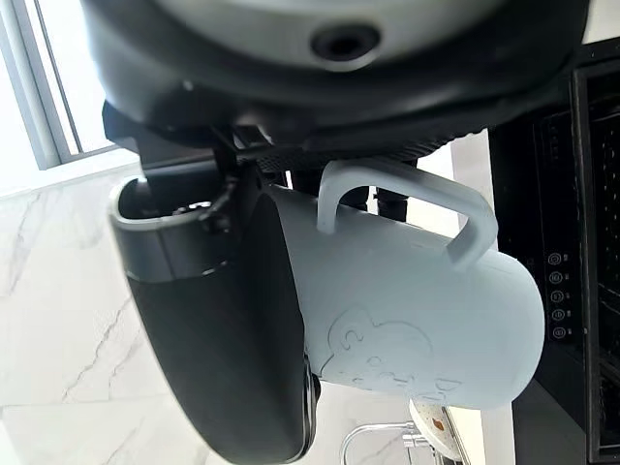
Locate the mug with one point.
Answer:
[416, 328]

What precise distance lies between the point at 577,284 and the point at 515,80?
0.435 m

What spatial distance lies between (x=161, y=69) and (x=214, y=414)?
2.76 inches

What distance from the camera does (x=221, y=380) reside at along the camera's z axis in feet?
0.207

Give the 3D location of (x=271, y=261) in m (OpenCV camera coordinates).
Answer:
(-0.009, 0.004, 0.066)

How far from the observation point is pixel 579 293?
35.8 centimetres

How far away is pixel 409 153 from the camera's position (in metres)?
0.081

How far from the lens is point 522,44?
0.140 ft

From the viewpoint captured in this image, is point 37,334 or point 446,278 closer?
point 446,278

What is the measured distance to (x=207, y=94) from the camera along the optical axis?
0.046 meters

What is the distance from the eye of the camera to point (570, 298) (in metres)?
0.360

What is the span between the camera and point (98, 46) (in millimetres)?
42

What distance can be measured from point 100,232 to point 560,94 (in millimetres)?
972

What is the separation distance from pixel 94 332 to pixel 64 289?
0.494 feet

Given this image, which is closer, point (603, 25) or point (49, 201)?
point (603, 25)

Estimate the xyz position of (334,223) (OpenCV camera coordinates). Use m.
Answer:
(0.008, -0.006, 0.091)

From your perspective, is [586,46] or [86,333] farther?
[86,333]

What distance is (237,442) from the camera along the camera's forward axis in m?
0.072
